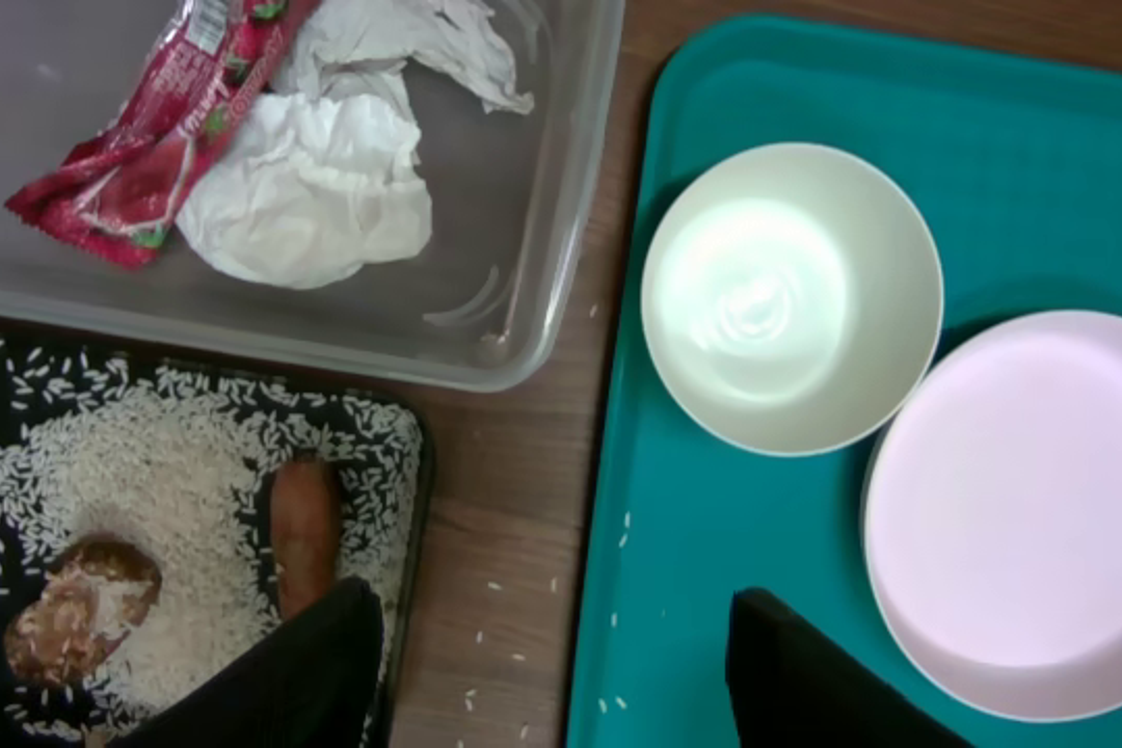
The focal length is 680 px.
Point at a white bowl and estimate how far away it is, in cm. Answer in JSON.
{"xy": [792, 279], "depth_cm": 30.2}
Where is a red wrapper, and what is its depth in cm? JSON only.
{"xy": [104, 204], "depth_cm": 25.3}
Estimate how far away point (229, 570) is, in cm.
28.9
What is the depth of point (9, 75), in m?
0.275
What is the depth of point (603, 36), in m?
0.193
